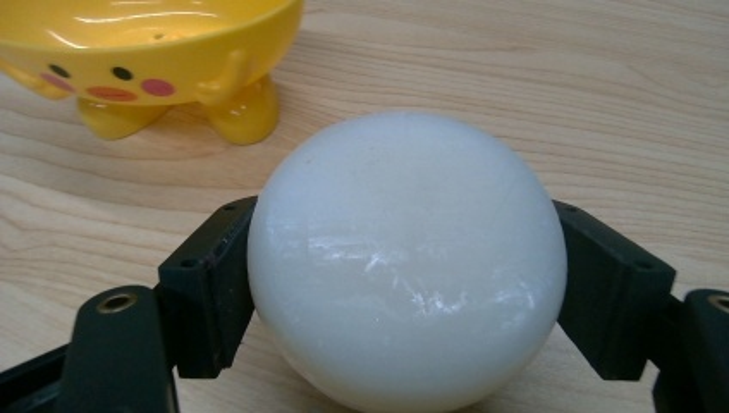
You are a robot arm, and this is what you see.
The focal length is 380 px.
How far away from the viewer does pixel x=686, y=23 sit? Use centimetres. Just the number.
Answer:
19.3
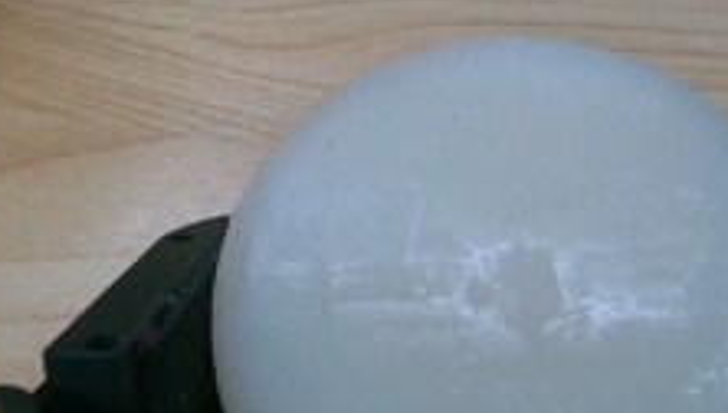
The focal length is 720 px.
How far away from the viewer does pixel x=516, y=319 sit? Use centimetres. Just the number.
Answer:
6.0
